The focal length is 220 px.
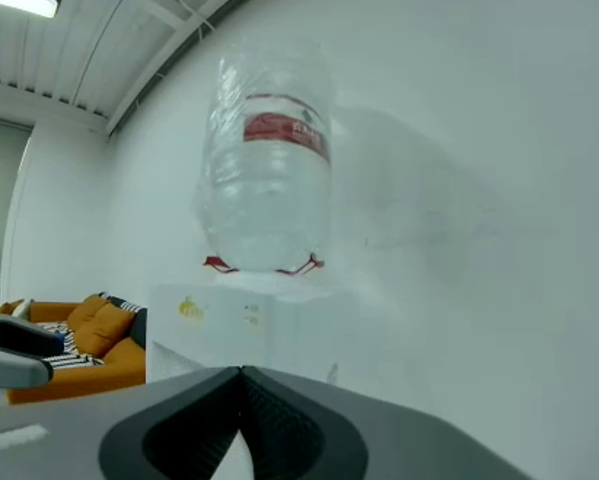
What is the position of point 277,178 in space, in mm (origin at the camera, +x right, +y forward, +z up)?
(-30, 324, 91)

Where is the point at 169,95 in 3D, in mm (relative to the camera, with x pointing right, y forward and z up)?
(-957, 1400, 1191)

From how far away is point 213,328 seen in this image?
230 mm

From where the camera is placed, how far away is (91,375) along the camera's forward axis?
0.381 metres

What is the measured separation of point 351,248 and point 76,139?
129.22 inches

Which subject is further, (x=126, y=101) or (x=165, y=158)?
(x=126, y=101)

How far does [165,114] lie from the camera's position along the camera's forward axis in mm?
1364

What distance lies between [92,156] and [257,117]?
302.2cm

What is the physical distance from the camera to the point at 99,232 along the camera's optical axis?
188.8 cm

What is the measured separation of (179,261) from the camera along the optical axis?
0.937 metres

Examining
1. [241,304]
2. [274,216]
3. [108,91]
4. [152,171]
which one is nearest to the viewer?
[241,304]

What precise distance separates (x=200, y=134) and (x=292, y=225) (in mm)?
1022

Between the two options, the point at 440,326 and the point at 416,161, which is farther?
the point at 416,161

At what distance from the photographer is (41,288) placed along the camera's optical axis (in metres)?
1.259

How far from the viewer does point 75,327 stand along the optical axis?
0.937m

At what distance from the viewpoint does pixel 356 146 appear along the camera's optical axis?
61.3 cm

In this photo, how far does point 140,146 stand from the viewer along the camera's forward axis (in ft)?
4.964

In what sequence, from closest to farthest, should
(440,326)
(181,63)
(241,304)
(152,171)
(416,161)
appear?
(241,304), (440,326), (416,161), (152,171), (181,63)

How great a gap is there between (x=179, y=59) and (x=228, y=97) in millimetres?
1977

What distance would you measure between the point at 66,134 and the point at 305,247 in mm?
3292

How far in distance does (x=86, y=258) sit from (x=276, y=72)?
2.718 m

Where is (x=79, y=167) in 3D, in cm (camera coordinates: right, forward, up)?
(-252.9, 175.3, 96.7)

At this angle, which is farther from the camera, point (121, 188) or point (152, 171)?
point (121, 188)
